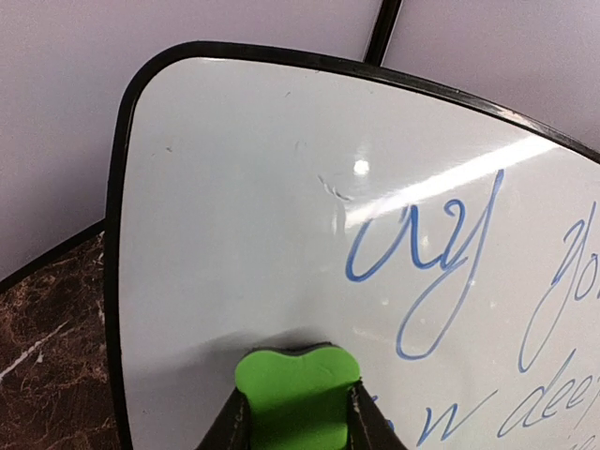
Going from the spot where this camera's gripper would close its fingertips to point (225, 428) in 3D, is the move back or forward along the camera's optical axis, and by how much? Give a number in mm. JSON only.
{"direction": "back", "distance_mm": 25}

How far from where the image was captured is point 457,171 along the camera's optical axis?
10.5 centimetres

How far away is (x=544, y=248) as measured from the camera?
4.39 inches

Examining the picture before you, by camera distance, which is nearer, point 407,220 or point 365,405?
point 365,405

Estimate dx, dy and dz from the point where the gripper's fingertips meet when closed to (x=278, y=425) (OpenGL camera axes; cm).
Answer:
(-0.6, -0.3, 1.2)

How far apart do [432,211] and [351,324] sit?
0.049 metres

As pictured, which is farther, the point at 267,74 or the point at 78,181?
the point at 78,181

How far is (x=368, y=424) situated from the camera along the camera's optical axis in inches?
2.62

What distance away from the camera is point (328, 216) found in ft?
0.339

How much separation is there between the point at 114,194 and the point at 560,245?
18.5 centimetres

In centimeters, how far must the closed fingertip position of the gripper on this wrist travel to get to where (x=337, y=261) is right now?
4.6

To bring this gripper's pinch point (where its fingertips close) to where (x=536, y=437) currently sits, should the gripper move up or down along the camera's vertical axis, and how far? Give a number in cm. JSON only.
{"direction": "down", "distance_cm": 7.4}

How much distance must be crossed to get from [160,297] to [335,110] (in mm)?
85

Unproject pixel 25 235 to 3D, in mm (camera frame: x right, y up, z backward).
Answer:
(-291, -10, -268)

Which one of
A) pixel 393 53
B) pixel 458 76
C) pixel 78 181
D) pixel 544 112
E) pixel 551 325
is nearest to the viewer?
pixel 551 325

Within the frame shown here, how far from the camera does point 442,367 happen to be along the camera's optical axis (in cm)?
11.3

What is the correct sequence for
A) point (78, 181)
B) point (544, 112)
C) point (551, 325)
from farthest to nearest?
point (544, 112) → point (78, 181) → point (551, 325)

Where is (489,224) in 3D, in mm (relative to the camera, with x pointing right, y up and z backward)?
(76, 1, -108)

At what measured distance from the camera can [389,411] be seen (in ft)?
0.373

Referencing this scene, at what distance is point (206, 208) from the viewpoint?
10.0cm

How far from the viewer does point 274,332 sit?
0.349 feet

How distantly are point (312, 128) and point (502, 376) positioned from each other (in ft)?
0.451

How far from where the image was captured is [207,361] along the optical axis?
0.106 m

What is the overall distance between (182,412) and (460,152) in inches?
5.72

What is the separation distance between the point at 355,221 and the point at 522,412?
5.73 inches

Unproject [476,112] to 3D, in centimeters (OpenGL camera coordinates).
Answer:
(6.9, 4.2, -10.2)
